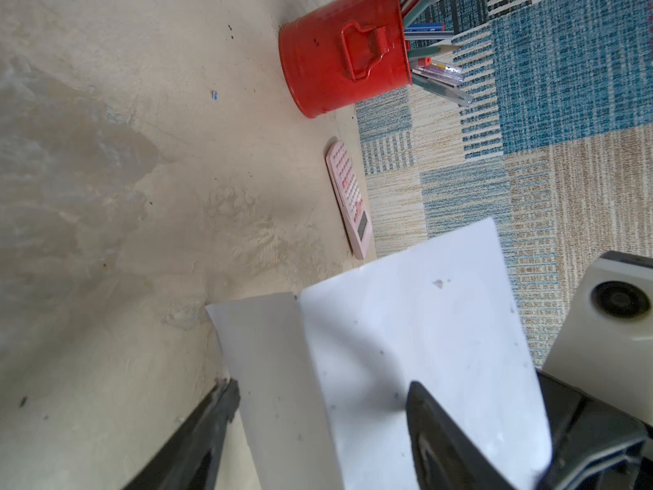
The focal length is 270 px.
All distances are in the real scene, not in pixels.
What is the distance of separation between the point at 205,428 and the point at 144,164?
0.364ft

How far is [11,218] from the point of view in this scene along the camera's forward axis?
0.085 m

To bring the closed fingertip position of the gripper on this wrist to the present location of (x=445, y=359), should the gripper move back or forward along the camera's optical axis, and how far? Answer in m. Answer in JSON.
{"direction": "forward", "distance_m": 0.021}

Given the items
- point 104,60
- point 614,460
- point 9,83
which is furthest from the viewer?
point 614,460

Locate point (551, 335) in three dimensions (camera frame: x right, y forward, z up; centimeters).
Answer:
(39.8, 50.0, -15.0)

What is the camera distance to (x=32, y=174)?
0.295 ft

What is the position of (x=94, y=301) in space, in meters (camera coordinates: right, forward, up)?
(-0.089, 0.104, -0.020)

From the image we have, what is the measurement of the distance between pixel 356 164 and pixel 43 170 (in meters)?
0.417

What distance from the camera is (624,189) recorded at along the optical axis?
0.427 metres

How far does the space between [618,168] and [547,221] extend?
0.360 feet

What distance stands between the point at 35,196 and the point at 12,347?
1.81 inches

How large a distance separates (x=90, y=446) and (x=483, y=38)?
64.5cm

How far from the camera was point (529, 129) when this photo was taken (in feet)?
1.509

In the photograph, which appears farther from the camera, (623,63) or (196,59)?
(623,63)

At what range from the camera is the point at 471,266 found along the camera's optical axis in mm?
123

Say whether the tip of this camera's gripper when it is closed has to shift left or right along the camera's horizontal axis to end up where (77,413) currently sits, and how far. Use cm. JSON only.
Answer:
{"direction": "left", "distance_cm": 8.6}

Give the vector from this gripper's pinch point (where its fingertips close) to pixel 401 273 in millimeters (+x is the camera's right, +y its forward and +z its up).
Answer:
(32, 12, 38)

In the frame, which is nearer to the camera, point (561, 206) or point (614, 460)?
point (614, 460)

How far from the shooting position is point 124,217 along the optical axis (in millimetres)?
116

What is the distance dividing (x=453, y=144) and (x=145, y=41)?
19.88 inches

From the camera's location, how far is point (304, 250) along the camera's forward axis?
10.37 inches

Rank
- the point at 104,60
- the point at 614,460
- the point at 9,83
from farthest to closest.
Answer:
1. the point at 614,460
2. the point at 104,60
3. the point at 9,83

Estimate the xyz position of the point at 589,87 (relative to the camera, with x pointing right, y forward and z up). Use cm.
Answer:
(40.1, 42.1, 22.5)

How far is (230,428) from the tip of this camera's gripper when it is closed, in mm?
98

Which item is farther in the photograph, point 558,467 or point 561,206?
point 561,206

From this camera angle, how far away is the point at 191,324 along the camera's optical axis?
0.465ft

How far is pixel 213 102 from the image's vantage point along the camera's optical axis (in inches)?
6.65
